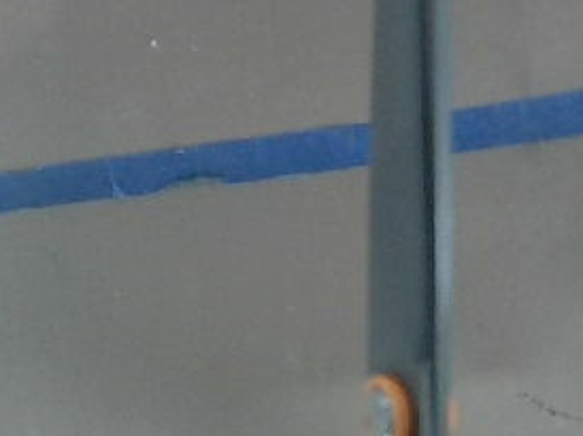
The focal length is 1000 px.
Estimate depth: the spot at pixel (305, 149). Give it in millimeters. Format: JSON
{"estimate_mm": 232}
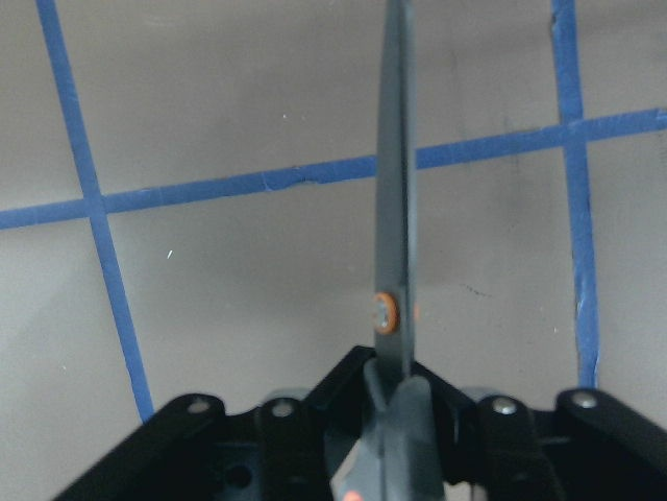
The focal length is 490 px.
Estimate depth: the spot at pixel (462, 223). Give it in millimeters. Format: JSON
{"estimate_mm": 235}
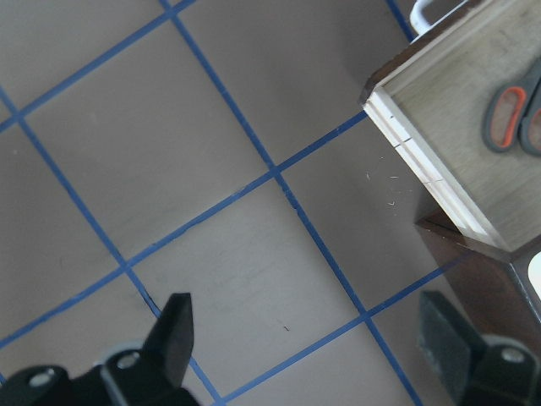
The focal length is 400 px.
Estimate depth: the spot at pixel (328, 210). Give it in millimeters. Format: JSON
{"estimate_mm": 513}
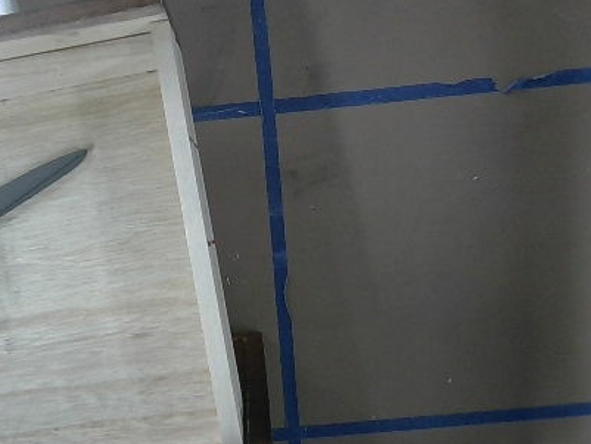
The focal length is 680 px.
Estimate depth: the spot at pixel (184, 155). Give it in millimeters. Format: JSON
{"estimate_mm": 321}
